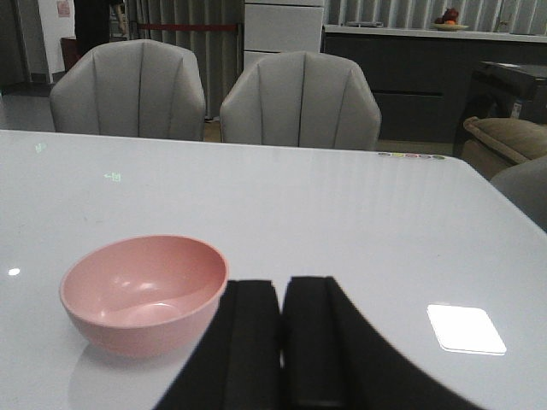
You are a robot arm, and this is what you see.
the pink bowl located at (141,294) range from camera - 39.2 cm
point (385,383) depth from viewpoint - 7.1 cm
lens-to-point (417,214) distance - 61.9 cm
